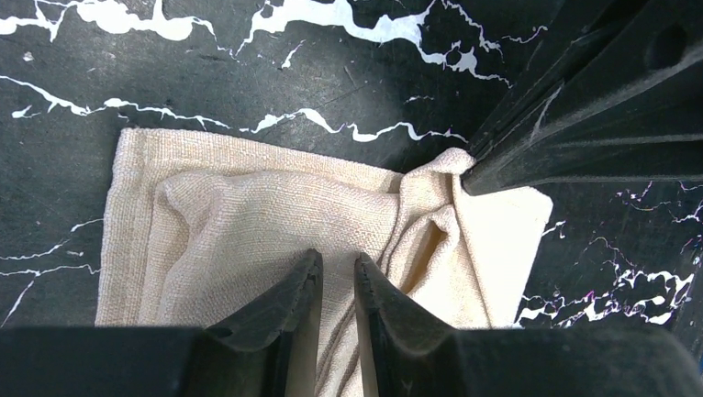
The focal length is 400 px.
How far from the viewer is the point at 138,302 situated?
12.5cm

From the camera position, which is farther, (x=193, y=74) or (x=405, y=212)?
(x=405, y=212)

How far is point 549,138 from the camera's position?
12.3 centimetres

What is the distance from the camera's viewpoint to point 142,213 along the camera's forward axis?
120mm

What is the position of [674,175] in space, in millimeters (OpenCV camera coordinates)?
(100, -7, 123)

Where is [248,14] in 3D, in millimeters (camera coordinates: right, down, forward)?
(-32, -57, 122)

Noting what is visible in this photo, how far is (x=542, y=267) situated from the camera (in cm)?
21.2

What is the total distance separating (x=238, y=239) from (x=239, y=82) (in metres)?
0.051

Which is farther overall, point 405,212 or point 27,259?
point 405,212

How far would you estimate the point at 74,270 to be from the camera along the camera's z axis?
0.385ft

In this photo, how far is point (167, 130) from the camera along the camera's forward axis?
11.8 centimetres

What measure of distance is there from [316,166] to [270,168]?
0.016 metres

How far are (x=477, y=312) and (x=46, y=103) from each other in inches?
6.99

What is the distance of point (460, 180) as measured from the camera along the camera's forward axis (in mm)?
155

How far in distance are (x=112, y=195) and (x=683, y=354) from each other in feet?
0.425

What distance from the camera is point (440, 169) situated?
14.8cm

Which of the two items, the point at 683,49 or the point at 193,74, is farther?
the point at 193,74

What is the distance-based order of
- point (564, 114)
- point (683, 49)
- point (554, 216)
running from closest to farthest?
point (683, 49), point (564, 114), point (554, 216)

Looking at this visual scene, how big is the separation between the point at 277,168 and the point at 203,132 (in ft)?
0.086

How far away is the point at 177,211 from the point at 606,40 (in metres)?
0.129

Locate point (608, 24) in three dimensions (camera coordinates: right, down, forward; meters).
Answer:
(0.065, -0.044, 0.101)

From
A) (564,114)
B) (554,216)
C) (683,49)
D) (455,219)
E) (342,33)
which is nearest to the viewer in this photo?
(683,49)

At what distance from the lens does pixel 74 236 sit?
0.379 ft
